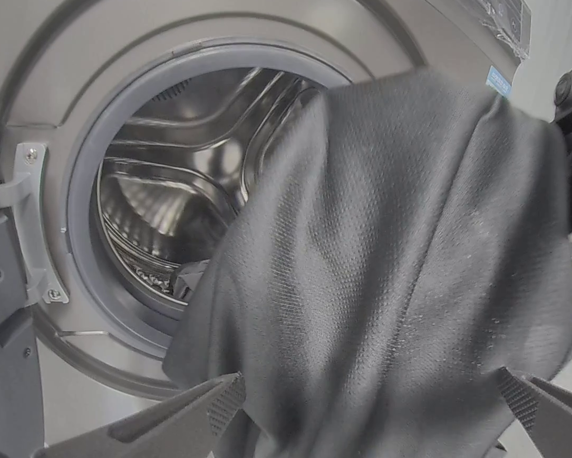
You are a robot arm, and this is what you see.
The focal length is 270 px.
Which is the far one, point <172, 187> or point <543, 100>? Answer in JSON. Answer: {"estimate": "point <543, 100>"}
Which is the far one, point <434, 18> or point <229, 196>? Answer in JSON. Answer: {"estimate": "point <229, 196>"}
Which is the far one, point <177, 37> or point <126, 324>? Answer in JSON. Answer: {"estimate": "point <126, 324>"}
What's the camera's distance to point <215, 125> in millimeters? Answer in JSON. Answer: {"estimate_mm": 460}
